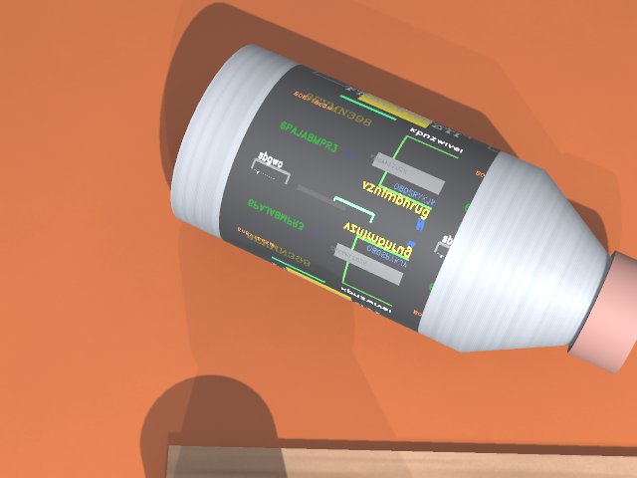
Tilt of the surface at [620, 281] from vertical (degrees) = 87
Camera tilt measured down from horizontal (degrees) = 63
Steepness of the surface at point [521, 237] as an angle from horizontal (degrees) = 32
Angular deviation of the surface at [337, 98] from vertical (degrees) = 66
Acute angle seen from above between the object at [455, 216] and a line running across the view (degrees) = 27
